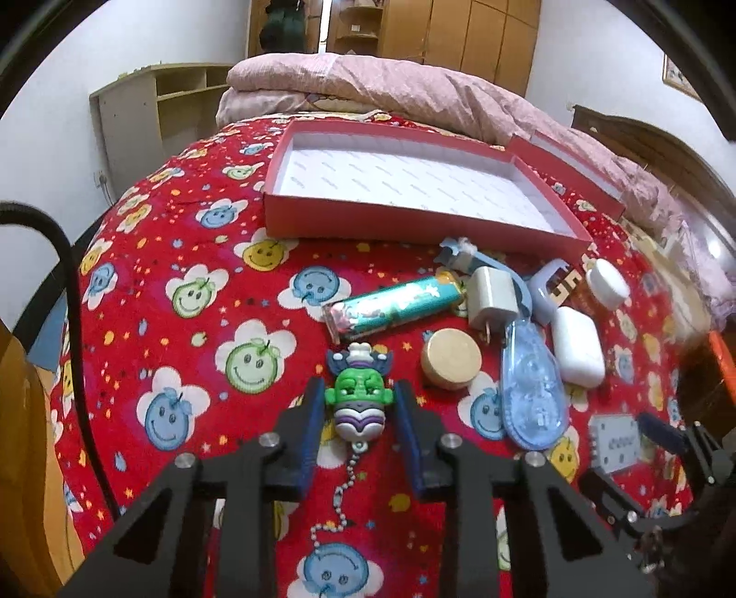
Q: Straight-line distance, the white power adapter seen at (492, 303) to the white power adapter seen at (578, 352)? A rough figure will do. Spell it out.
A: Sixty-nine millimetres
